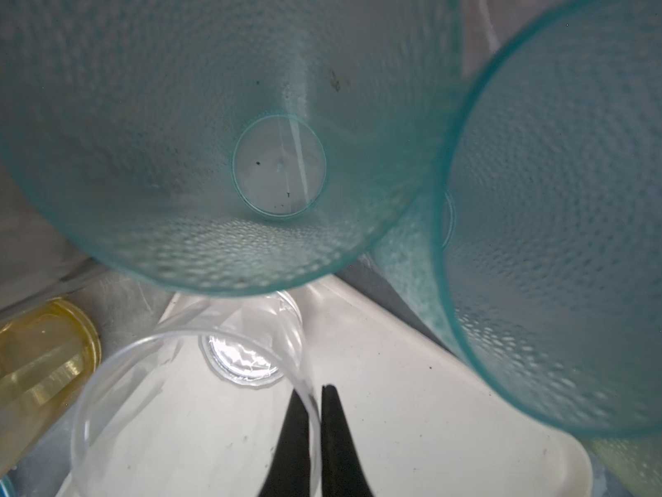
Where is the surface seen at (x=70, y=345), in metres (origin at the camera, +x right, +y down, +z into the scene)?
(-0.129, 0.045, 0.134)

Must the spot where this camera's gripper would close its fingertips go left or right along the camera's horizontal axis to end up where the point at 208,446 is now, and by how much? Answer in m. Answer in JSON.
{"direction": "left", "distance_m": 0.066}

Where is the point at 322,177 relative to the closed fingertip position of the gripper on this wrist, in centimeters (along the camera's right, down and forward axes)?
(-0.1, -8.5, 6.2)

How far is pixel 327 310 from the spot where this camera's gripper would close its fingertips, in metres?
0.069

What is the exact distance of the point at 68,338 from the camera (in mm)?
135

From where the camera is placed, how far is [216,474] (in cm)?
16.1

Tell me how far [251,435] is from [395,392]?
8.8 centimetres

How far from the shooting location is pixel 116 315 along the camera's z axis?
154 mm

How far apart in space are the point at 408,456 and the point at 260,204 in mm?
170

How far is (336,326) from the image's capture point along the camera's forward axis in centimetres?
16.5

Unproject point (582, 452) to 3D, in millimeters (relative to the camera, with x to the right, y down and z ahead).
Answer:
(155, 117, 182)

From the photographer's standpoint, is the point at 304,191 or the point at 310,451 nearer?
the point at 310,451

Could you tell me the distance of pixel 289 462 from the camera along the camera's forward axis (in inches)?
2.55

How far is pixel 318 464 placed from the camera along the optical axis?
0.266 feet

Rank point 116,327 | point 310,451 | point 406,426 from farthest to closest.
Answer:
point 406,426 > point 116,327 > point 310,451

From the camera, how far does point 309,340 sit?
16.4cm

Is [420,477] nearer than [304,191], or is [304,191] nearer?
[304,191]

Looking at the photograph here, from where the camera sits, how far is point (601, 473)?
19.7cm

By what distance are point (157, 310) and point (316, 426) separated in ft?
0.399

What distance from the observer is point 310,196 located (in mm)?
158

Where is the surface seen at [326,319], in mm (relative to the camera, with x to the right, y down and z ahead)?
(-3, 38, 164)

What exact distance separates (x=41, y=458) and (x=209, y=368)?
11.1 centimetres

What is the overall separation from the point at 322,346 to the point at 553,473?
0.562ft

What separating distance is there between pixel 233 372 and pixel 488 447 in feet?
0.539

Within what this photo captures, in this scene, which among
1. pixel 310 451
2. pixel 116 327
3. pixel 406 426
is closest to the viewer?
pixel 310 451

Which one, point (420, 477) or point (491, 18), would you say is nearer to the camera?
point (491, 18)

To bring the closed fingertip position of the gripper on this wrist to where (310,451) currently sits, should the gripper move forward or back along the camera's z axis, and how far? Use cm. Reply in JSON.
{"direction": "back", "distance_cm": 2.0}
